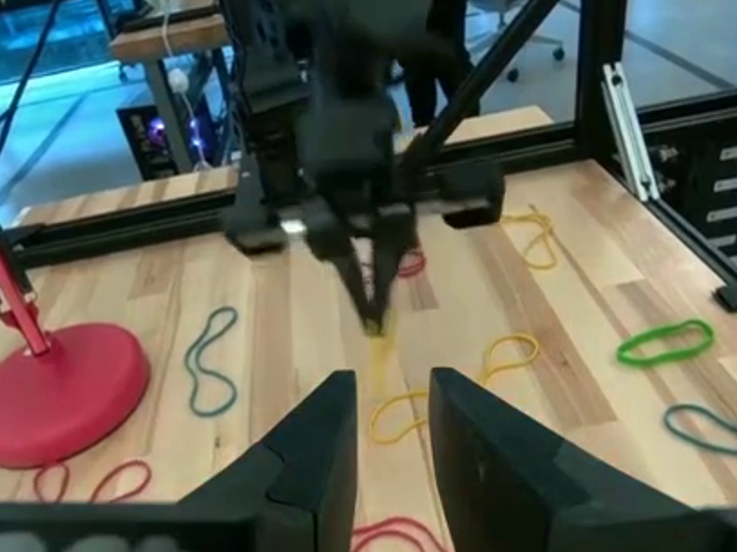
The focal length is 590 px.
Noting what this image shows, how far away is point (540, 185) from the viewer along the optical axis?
679 millimetres

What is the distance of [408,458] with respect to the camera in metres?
0.40

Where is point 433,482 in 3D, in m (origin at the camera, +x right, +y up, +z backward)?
(0.042, -0.134, -0.378)

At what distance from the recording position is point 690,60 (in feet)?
10.75

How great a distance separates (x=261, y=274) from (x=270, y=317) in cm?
8.0

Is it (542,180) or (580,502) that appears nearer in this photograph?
(580,502)

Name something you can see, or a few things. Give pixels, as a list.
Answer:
- yellow band (379, 359)

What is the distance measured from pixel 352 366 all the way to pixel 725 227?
577mm

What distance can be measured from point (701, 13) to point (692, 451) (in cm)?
447.8

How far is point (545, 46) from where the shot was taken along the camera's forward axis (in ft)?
12.24

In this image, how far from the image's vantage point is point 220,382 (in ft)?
1.59

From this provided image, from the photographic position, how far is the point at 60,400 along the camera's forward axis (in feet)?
1.48

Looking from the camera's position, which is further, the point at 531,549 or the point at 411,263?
the point at 411,263

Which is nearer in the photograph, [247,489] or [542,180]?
[247,489]

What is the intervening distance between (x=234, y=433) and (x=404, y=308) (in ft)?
0.61

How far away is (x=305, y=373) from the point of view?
0.48 metres

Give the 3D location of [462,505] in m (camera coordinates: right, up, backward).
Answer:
(0.013, -0.033, -0.084)

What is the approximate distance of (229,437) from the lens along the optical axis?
0.43 m
